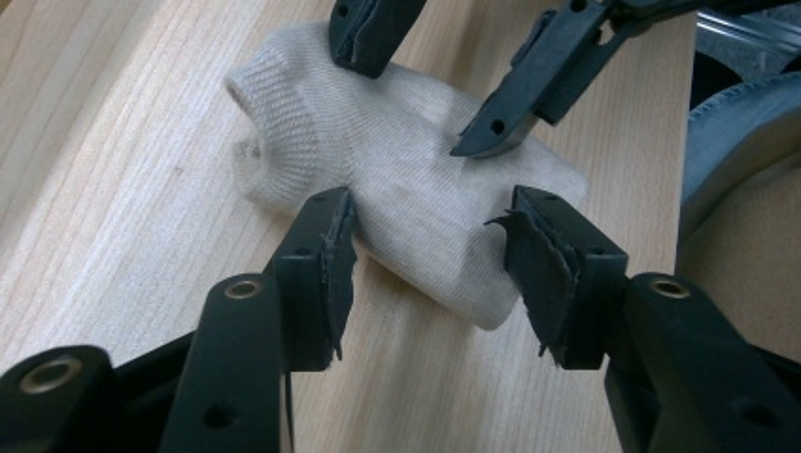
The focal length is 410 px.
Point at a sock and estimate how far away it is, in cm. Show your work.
Location: (407, 161)
Edges: (227, 74), (488, 219)
Size in pixels = √((488 − 227)² + (219 − 74)²) = 299 px
True size ≈ 6.5 cm
Depth = focal length × true size / size in pixels = 410 × 6.5 / 299 = 8.9 cm
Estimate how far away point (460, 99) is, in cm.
11.1
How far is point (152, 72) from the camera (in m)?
0.132
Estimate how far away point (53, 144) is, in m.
0.122
